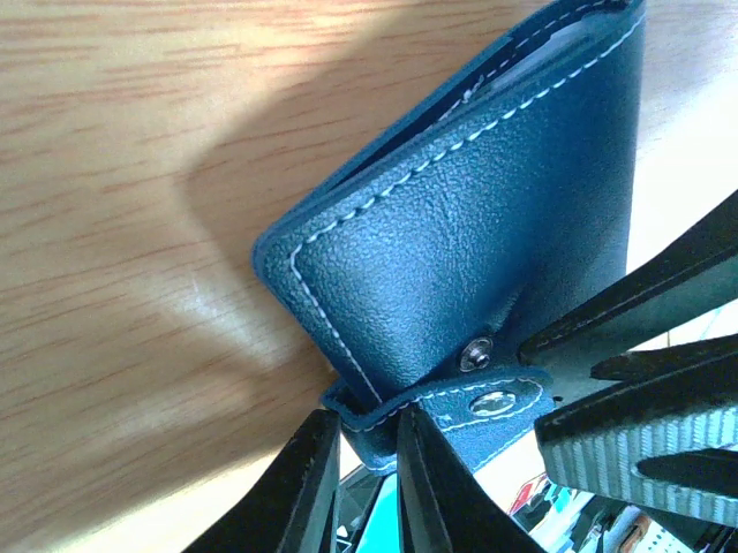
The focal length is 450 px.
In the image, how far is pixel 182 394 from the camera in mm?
73

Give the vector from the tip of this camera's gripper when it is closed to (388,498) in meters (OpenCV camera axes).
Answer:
(0.006, 0.034, 0.039)

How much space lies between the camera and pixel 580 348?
9.2 cm

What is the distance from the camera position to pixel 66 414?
0.206 ft

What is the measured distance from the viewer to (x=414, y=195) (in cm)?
6.9

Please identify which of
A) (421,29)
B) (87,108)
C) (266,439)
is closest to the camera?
(87,108)

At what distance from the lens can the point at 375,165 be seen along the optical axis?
67mm

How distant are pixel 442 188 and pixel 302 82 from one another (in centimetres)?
2.6

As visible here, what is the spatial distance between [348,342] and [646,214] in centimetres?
13.7

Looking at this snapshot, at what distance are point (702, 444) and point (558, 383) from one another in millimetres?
32

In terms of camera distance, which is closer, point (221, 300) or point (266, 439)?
point (221, 300)

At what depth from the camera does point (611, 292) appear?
8.9cm

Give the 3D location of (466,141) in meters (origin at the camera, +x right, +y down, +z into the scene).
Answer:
(0.016, -0.020, 0.069)

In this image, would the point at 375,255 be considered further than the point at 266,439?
No

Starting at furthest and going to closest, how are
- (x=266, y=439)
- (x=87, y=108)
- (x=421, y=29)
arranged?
(x=266, y=439) > (x=421, y=29) > (x=87, y=108)

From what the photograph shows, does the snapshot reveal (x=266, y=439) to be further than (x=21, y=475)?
Yes

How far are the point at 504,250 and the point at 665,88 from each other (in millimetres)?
86

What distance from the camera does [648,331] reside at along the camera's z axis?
0.09m

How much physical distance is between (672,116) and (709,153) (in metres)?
0.05

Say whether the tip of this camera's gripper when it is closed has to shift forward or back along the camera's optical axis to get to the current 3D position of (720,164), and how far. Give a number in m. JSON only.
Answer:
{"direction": "forward", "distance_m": 0.089}

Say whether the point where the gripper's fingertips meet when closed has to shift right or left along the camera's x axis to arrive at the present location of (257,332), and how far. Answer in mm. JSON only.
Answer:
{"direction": "left", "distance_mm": 19}

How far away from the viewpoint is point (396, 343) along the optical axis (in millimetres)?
81

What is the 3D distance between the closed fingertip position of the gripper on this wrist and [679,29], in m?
0.13

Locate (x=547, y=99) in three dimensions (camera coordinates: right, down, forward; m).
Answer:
(0.030, -0.028, 0.073)

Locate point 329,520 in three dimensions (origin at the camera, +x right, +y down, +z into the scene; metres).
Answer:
(-0.007, 0.049, 0.088)

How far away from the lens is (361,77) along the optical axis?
6.7 cm

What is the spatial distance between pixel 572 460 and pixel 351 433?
41 mm
